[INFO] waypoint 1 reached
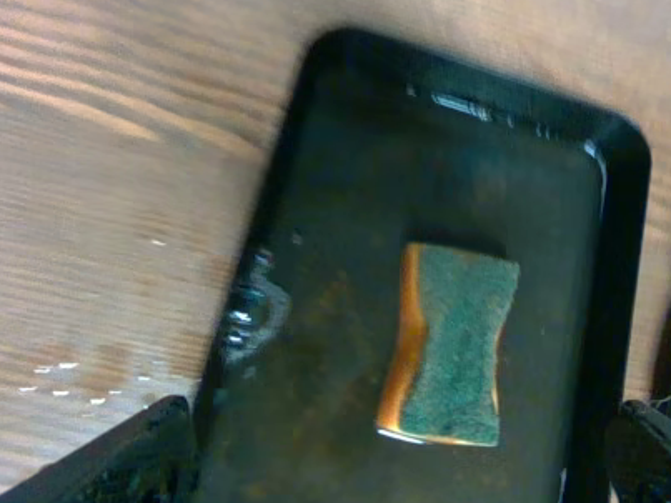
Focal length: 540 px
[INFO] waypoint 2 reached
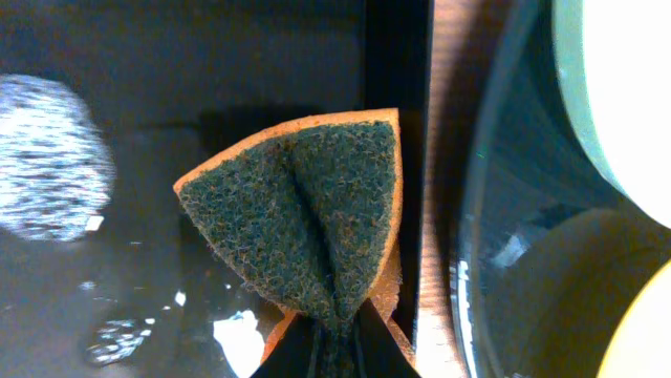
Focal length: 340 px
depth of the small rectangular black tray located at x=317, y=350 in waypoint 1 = 26.6 cm
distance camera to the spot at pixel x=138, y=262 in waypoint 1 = 27.0 cm
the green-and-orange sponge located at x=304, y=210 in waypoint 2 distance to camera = 7.4 cm
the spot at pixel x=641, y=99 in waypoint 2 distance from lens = 12.3 cm
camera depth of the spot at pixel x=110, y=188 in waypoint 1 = 27.6 cm
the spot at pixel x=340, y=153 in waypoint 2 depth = 7.3 cm
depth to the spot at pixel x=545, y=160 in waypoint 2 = 13.5 cm
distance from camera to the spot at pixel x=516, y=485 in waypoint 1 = 26.2 cm
